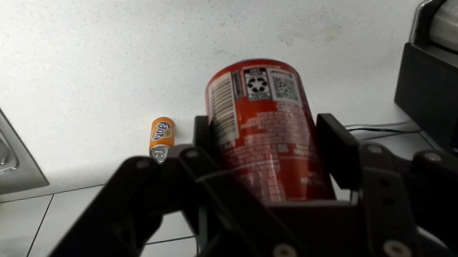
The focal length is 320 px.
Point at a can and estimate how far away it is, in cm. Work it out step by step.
Location: (161, 139)
Edge pixels: (150, 138), (174, 140)
Apparent size = √((174 − 150)² + (140 − 138)²) = 24 px
Physical size ≈ 5.3 cm
Distance = focal length × physical size / apparent size = 320 × 5.3 / 24 = 70.7 cm
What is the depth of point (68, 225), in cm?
79.2
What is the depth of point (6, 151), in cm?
83.5
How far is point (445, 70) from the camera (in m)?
0.59
